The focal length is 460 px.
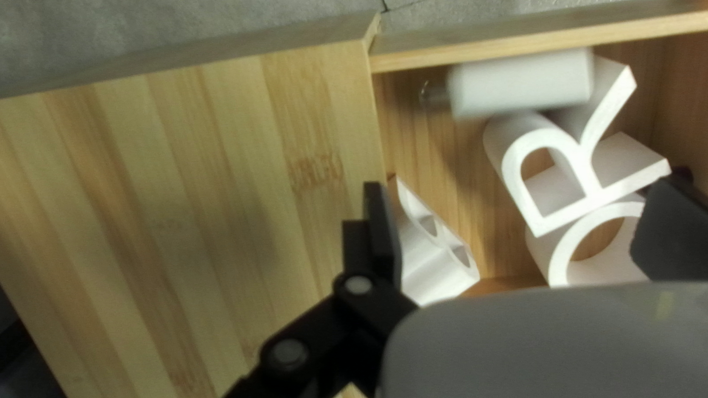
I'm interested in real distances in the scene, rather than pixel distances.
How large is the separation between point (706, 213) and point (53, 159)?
227 mm

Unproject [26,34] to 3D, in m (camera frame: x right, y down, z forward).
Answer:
(-0.240, -0.121, 0.329)

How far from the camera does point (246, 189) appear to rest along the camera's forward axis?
0.610 ft

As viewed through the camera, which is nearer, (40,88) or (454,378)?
(454,378)

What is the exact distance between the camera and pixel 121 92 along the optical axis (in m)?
0.17

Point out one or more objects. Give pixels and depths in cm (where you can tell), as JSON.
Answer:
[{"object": "pulled-out wooden drawer", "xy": [446, 157]}, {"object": "white ring", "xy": [569, 246]}, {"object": "white cylinder", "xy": [525, 85], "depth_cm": 18.5}]

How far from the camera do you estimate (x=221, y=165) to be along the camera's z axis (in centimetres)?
18.2

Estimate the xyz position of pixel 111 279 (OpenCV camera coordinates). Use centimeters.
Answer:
(-11.4, 3.8, 21.3)

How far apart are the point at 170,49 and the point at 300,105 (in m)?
0.15

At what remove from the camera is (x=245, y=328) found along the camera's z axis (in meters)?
0.22

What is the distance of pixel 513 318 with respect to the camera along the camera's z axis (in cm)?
7.8

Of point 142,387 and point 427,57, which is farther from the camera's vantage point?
point 142,387

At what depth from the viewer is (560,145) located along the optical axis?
0.640 feet

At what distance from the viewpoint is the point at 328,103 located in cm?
16.8

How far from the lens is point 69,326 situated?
0.23 meters

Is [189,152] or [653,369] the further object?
[189,152]

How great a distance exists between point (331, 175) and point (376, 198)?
0.122 ft

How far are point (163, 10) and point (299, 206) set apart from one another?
0.21 meters
